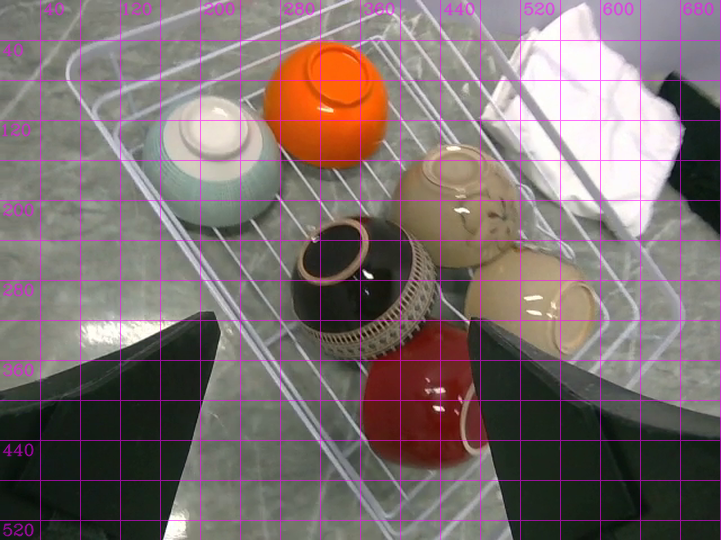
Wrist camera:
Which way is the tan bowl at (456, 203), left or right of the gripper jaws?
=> Right.
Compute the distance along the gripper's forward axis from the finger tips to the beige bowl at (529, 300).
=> ~4.6 inches.
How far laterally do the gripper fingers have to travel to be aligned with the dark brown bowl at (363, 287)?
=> Right by 0.3 inches.
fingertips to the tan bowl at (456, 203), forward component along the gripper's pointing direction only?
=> ~6.6 inches.
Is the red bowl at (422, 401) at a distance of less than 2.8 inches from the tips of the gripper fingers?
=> Nope.
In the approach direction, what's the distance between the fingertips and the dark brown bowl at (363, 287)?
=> ~3.6 inches.
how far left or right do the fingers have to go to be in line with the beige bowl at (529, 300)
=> Right by 5.2 inches.
